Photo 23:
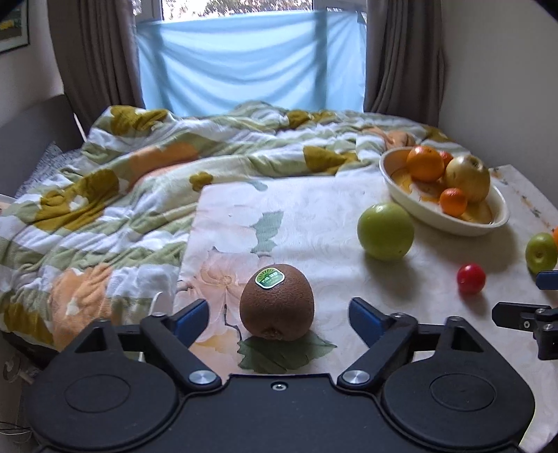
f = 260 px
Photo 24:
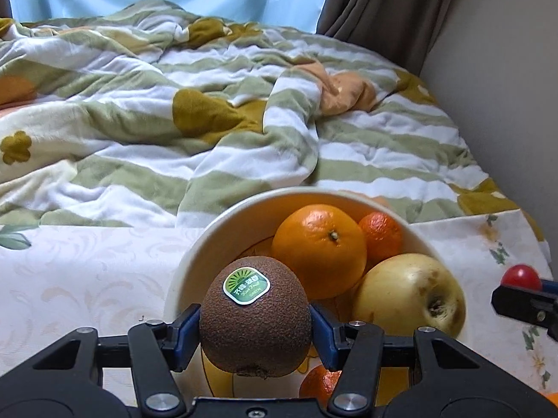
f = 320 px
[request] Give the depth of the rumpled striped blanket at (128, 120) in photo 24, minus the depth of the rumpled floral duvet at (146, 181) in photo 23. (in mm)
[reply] -173
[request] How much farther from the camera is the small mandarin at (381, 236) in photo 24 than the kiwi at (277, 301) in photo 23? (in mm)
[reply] 31
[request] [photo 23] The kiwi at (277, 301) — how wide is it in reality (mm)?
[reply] 51
